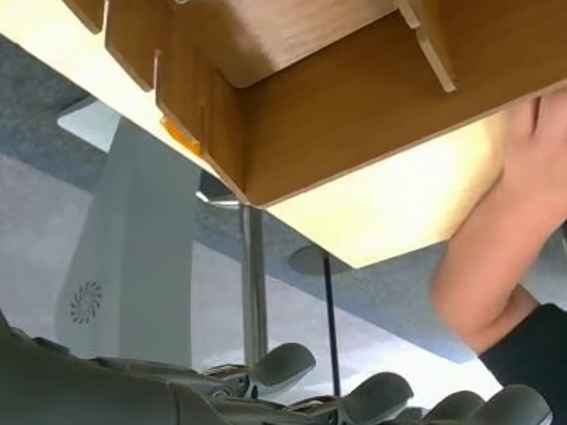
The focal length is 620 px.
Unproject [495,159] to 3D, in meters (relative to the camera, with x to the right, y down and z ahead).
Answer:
(0.173, -0.044, 0.493)

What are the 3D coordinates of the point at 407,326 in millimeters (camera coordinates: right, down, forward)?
(701, 641, 3409)

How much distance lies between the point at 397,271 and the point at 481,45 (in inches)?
99.87

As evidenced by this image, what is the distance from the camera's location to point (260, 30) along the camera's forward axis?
0.27 m

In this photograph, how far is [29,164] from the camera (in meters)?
1.88

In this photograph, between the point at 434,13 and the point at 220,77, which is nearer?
the point at 434,13

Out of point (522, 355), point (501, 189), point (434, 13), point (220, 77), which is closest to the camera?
point (434, 13)

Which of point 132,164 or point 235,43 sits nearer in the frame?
point 235,43

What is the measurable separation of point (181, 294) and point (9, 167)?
765mm

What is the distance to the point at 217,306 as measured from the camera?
2.95 meters

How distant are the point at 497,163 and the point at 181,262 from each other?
42.08 inches

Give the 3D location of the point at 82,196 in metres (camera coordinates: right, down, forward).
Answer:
(-0.615, -0.044, 2.038)

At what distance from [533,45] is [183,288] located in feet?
4.29

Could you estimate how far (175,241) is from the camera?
147.9 centimetres

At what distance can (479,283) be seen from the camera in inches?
23.25

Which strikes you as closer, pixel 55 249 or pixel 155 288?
pixel 155 288

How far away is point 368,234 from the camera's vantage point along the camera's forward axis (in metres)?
0.60

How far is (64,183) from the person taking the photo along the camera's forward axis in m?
1.97

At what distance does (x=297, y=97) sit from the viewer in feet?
0.88

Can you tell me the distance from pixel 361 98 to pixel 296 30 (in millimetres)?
44

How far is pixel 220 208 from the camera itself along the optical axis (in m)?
2.14

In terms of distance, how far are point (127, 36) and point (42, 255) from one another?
232.2 centimetres

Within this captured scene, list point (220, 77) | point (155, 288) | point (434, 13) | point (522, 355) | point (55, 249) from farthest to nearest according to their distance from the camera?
point (55, 249), point (155, 288), point (522, 355), point (220, 77), point (434, 13)
